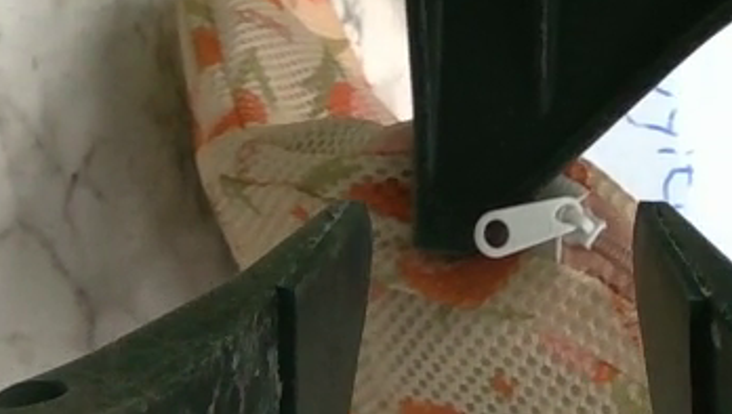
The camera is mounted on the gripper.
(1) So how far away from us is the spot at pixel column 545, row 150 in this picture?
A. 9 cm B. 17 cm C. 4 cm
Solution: B
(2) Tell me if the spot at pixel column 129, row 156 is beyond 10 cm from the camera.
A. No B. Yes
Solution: B
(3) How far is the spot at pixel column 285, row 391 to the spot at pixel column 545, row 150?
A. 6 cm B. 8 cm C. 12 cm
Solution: B
